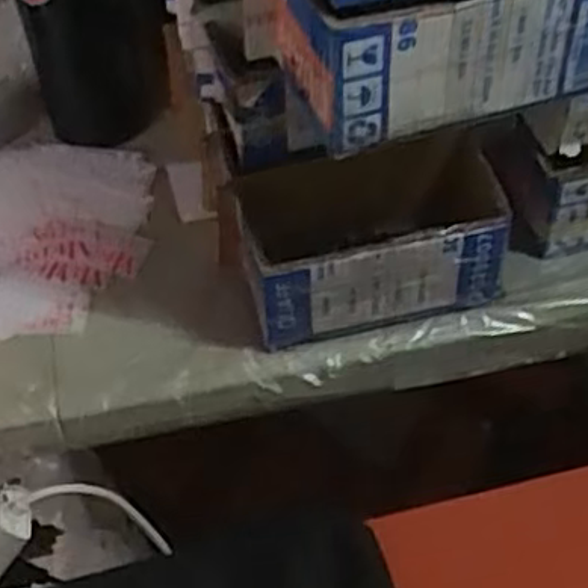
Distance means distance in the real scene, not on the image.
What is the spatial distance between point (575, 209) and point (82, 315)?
330 millimetres

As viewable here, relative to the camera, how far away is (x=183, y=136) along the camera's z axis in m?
0.74

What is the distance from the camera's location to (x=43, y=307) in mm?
638

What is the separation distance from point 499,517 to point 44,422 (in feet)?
1.04

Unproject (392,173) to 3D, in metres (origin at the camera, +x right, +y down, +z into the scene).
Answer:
(0.062, -0.076, 0.606)

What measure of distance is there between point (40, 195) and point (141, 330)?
0.495 feet

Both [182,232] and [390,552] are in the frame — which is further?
[182,232]

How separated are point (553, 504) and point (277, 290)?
0.743 ft

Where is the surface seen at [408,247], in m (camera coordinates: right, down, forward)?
(0.066, -0.027, 0.555)

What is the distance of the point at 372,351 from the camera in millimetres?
610

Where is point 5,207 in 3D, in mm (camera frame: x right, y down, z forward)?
(-216, -64, 705)

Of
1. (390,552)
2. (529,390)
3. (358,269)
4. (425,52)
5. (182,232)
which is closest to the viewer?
(390,552)

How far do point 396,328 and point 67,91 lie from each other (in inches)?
14.67

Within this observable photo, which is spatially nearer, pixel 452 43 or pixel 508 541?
pixel 508 541

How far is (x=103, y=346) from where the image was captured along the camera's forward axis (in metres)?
0.61

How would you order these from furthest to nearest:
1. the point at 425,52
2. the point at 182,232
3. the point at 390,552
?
the point at 182,232 > the point at 425,52 > the point at 390,552

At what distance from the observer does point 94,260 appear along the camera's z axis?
2.214 ft

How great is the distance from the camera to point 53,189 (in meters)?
0.70

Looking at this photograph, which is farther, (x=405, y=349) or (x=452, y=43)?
(x=405, y=349)

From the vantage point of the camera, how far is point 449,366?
24.58 inches

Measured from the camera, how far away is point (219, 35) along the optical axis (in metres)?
0.61

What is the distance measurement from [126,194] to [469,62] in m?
0.32

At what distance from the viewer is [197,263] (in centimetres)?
69.8
